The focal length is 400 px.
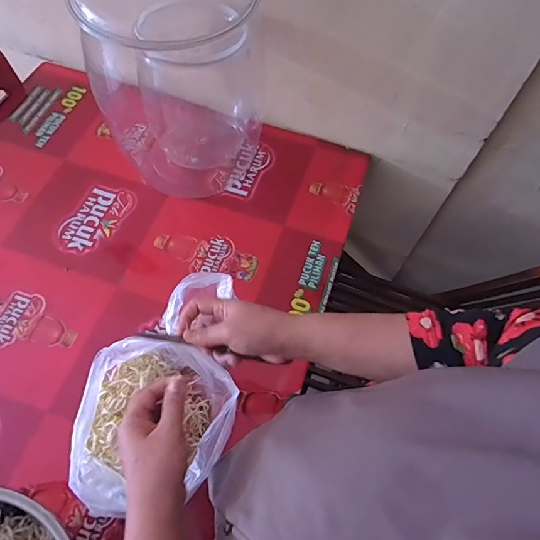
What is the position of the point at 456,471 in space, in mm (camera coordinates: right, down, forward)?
(96, 103, 207)

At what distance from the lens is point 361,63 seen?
69.7cm

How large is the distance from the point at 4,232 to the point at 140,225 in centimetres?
24.5

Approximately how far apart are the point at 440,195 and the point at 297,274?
0.41 metres

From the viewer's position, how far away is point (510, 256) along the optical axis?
0.99m

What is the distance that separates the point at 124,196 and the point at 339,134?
0.46 meters

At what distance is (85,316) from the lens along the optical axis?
2.202 ft

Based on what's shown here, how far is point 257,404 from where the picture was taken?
0.62m

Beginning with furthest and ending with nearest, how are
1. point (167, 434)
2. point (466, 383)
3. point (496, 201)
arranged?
point (496, 201)
point (167, 434)
point (466, 383)

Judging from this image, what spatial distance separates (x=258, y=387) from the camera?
630 millimetres

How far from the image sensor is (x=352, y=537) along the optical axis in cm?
22.1

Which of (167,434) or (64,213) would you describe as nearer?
(167,434)

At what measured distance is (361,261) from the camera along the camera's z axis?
116.8 cm

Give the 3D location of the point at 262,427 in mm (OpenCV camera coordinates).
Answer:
(-9, 164, 418)

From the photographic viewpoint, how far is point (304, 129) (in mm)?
858

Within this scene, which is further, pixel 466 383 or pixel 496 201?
pixel 496 201

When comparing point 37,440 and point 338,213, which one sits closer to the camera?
point 37,440

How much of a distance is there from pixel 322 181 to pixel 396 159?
17.3cm

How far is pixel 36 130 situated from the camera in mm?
839

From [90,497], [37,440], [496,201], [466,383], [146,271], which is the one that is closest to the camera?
[466,383]

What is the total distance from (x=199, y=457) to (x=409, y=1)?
71.2 centimetres

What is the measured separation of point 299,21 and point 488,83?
1.078 ft

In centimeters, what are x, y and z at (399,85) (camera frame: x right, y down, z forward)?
(22.7, -32.7, 70.0)
